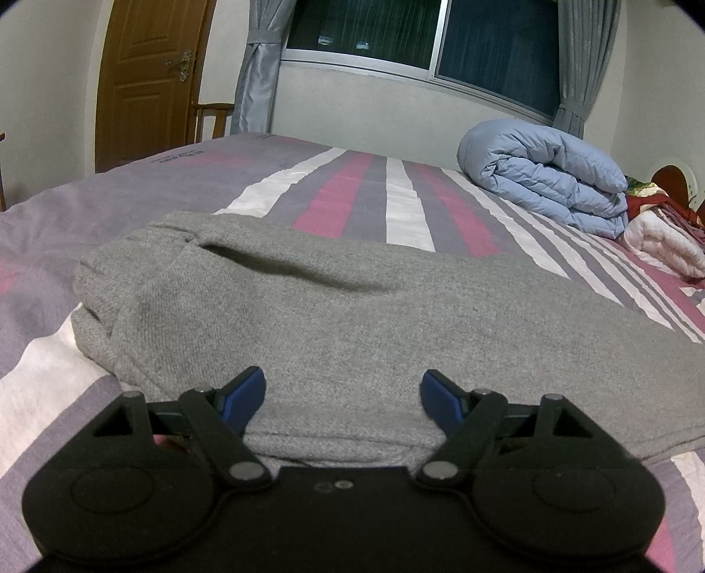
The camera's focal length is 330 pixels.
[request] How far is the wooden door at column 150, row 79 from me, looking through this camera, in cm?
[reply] ~136.7cm
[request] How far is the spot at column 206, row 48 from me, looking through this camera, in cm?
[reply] ~131.6cm
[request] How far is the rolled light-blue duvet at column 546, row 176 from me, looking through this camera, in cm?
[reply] ~77.4cm
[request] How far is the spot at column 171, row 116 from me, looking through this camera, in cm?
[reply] ~149.9cm
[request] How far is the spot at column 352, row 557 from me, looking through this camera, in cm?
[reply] ~3.9cm
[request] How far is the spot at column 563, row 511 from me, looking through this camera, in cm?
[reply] ~4.0cm
